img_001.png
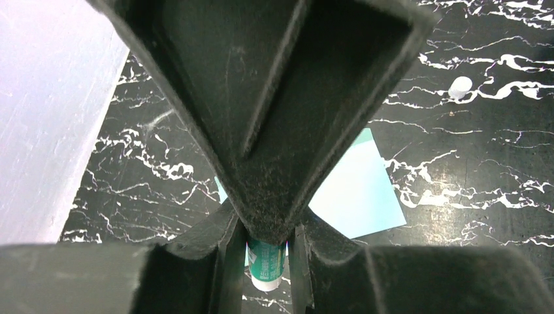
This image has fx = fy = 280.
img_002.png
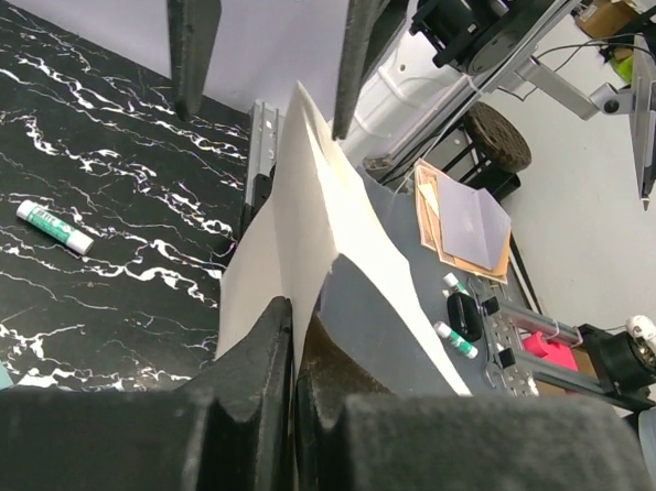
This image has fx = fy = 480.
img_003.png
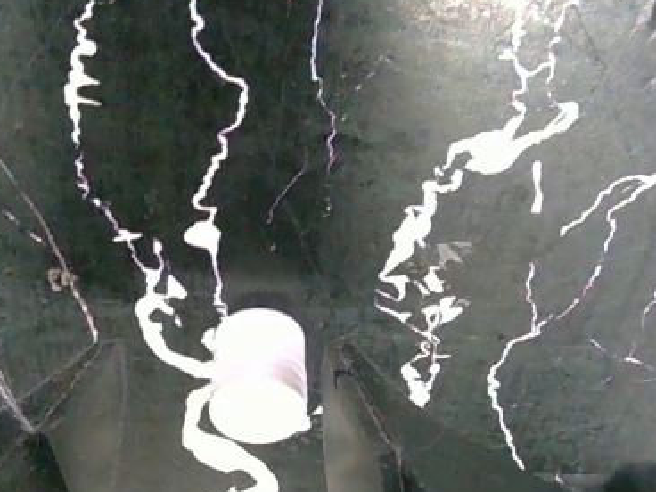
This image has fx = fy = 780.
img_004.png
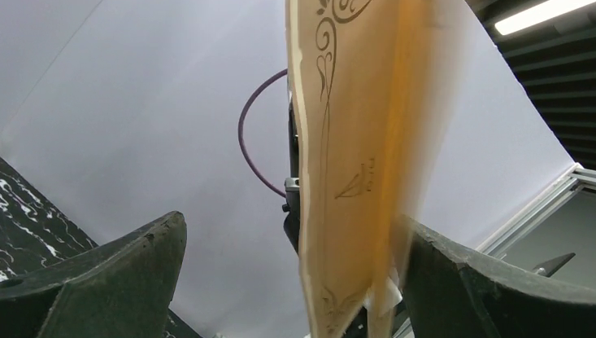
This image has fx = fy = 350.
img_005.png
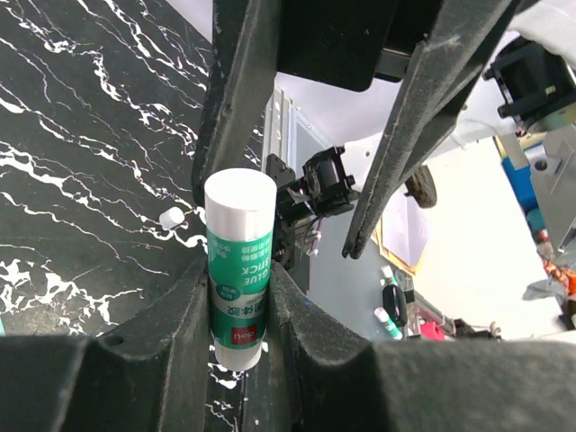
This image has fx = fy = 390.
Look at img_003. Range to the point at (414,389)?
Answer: 18.3 centimeters
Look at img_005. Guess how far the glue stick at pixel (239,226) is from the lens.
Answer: 10.1 centimeters
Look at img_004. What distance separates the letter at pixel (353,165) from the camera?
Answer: 13.5 centimeters
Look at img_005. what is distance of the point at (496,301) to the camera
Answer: 228.5 centimeters
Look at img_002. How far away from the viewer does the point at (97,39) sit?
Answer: 71.6 centimeters
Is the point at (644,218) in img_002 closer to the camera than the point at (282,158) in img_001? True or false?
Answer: False
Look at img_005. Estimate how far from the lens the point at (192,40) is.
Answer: 62.1 centimeters
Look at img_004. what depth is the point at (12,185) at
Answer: 73.7 centimeters
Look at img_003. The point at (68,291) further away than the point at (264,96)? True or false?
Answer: True
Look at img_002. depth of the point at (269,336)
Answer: 10.5 centimeters
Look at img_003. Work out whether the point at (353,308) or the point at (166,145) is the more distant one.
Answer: The point at (353,308)
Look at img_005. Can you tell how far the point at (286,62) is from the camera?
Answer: 16.3 centimeters
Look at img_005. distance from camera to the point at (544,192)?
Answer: 96.2 centimeters
